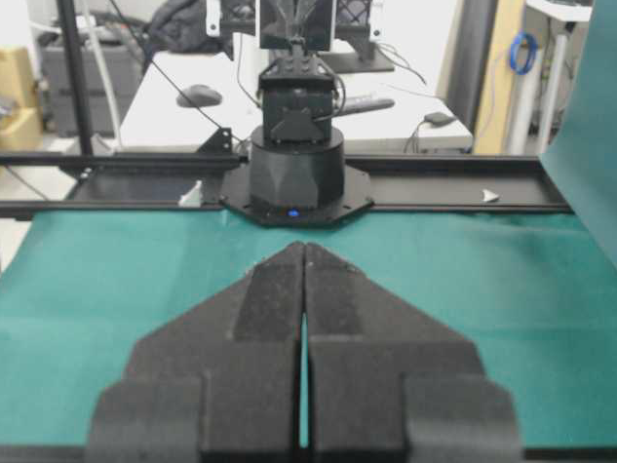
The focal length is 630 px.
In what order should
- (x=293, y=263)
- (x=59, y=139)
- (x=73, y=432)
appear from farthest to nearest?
(x=59, y=139) → (x=73, y=432) → (x=293, y=263)

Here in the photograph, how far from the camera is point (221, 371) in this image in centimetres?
8.5

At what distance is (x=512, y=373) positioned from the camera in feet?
1.84

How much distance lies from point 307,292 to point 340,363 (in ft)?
0.14

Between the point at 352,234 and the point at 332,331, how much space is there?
0.67 metres

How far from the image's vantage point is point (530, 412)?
0.52 metres

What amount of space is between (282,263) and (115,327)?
1.655 ft

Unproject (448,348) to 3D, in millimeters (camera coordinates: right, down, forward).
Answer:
(21, 17, 93)

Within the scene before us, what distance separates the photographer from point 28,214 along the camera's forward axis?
0.80 metres

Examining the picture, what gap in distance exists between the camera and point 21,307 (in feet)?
2.04

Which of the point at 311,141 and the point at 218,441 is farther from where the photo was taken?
the point at 311,141

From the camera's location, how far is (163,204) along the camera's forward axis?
2.662 ft

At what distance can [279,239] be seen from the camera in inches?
29.46

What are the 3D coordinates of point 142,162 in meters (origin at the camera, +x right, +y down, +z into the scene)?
(-0.242, -0.101, 0.924)

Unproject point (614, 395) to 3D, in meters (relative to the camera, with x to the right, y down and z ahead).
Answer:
(0.261, 0.139, 0.538)

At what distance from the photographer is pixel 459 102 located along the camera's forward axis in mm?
2221

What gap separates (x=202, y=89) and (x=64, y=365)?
31.23 inches

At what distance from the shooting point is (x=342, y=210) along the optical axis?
2.567 ft

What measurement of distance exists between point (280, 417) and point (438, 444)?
0.068ft

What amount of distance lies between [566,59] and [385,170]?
1.74 m

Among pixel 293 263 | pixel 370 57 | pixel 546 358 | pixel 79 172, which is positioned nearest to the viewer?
pixel 293 263

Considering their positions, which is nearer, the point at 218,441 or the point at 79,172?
the point at 218,441
